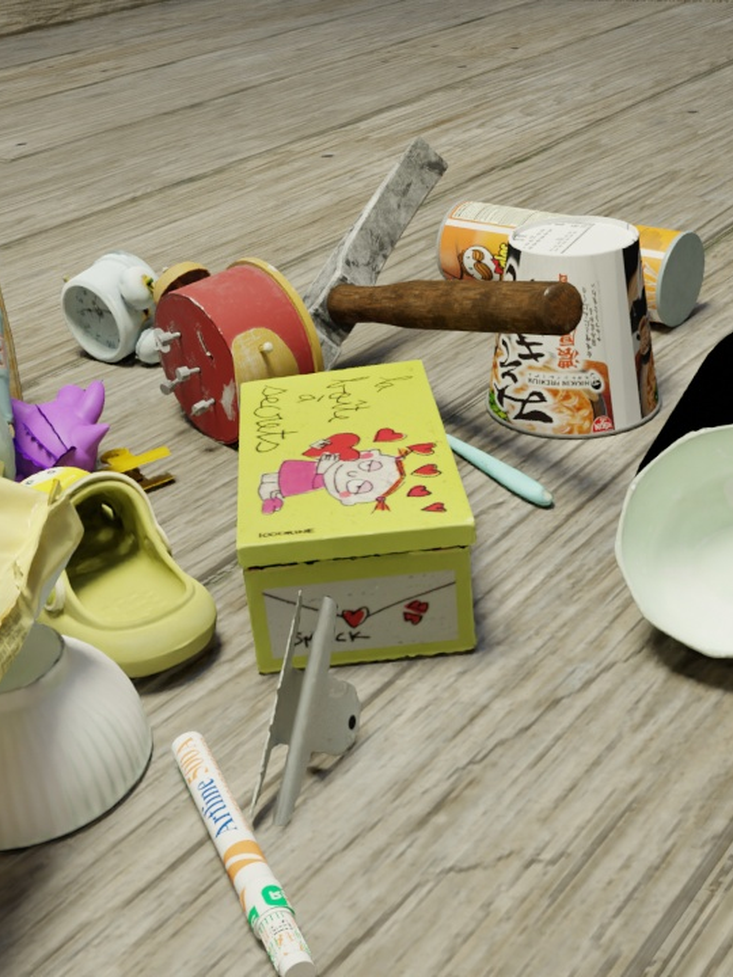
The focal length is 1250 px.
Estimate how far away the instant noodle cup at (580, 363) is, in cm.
85.8
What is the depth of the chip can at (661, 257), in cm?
104.2
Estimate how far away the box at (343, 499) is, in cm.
70.9
